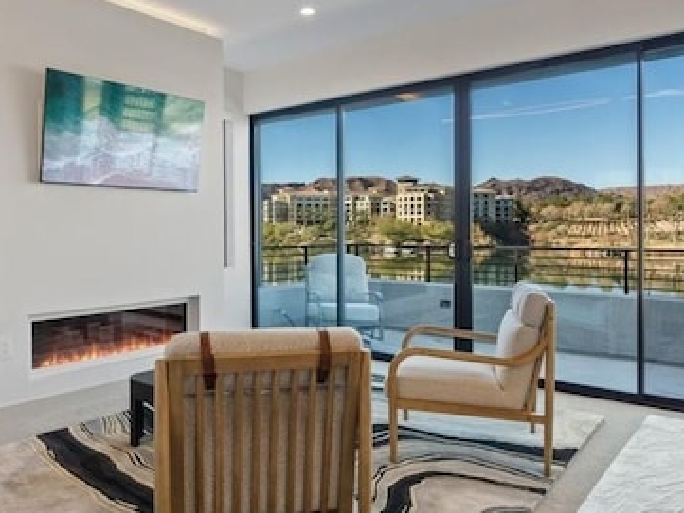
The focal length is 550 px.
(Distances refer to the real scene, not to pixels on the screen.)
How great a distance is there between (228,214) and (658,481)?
174 inches

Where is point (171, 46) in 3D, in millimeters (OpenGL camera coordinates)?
(-1376, 1686, -4274)

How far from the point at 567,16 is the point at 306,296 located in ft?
11.6

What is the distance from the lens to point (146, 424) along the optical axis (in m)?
3.14

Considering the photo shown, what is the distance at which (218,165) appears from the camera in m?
4.80

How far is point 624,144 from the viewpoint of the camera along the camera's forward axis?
4.13 metres

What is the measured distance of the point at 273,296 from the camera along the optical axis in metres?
6.15

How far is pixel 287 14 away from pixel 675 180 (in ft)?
10.3

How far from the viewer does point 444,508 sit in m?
2.47

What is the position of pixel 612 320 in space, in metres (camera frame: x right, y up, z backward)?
(2.04, -0.49, -4.31)

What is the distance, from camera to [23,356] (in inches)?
137

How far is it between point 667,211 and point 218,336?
3623 mm

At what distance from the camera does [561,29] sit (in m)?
4.14

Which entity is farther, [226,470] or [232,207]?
[232,207]

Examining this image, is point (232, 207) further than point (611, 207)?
Yes

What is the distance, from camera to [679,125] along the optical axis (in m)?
3.96

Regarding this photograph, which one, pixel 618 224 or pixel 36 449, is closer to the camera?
pixel 36 449

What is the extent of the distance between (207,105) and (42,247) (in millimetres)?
1846

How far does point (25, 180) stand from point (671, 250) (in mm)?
4467

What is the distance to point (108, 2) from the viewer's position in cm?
384

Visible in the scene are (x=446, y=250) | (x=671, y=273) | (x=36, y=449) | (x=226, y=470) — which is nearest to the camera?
(x=226, y=470)

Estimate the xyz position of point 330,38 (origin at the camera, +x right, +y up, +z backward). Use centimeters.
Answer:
(-12, 202, -505)

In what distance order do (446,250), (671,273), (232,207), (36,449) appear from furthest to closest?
(232,207)
(446,250)
(671,273)
(36,449)
